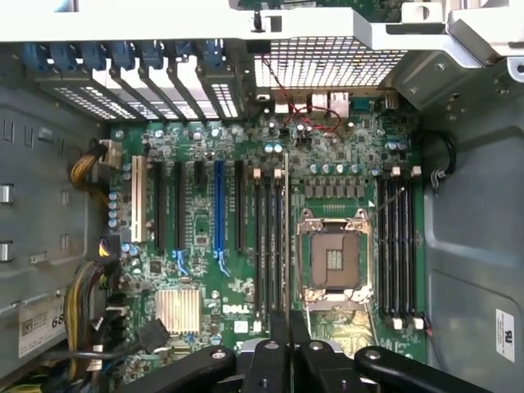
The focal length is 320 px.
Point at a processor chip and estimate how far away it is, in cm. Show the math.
Pixel: (336, 272)
Opposite edges: (335, 233), (335, 290)
Size in the image = 290 - 233 = 57 px
Real size: about 5.7 cm
Depth = focal length * real size / size in the image = 320 * 5.7 / 57 = 32.0 cm
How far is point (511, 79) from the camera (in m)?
0.184
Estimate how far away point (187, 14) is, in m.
0.183
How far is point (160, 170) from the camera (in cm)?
32.7
